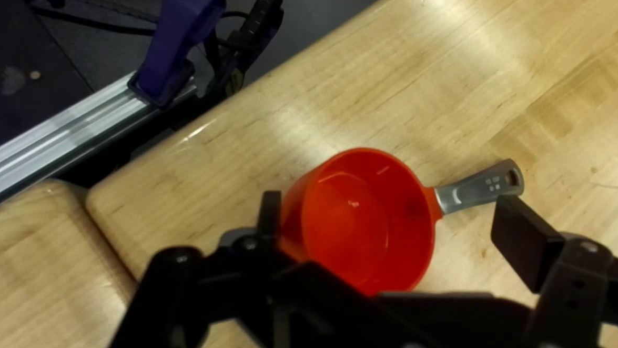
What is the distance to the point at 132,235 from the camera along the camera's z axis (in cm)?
17.8

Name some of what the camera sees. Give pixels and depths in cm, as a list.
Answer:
- grooved metal rail (71,133): 23.9 cm
- purple clamp (176,41): 22.3 cm
- table (376,73): 20.6 cm

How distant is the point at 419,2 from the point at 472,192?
0.112m

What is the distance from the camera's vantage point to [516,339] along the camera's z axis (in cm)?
8.0

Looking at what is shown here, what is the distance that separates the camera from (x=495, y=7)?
225 mm

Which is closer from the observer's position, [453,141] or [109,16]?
[453,141]

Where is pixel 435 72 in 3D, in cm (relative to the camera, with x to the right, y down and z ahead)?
(7.0, -5.6, 21.1)

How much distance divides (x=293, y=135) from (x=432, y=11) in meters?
0.110

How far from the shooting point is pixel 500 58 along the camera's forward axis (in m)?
0.219

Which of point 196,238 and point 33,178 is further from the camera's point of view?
point 33,178

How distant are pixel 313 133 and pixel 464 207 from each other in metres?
0.086

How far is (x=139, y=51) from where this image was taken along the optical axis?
0.954 feet

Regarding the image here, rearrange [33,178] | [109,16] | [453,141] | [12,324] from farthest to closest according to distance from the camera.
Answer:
[109,16] → [33,178] → [453,141] → [12,324]

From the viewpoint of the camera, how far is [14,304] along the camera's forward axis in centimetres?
16.6

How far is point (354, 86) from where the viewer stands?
0.667 feet

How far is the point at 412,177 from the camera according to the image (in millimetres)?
175

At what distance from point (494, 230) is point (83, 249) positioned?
17.8cm

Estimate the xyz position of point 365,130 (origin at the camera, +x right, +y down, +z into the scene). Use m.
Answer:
(0.030, -0.023, 0.200)
